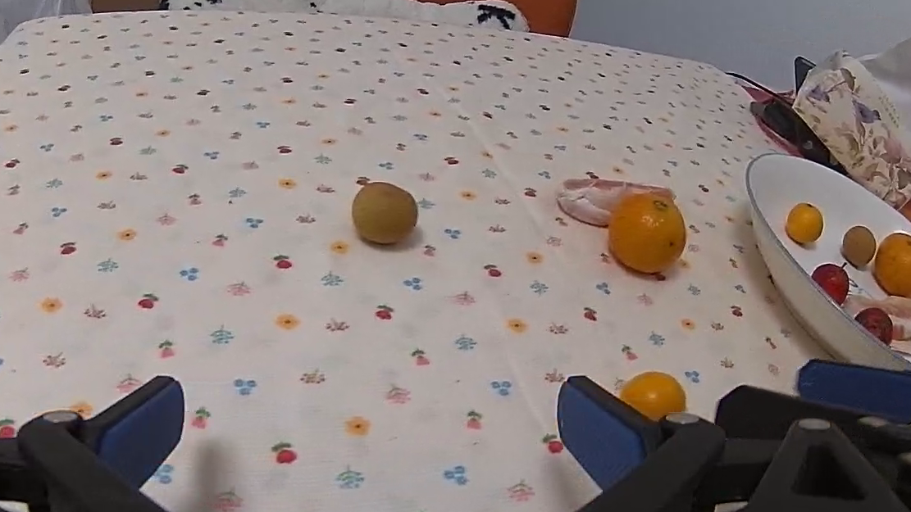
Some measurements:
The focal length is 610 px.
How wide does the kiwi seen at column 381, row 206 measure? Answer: Around 2.7 centimeters
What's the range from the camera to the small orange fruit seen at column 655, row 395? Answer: Around 19.1 centimeters
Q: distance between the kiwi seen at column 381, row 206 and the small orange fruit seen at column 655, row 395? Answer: Around 13.1 centimeters
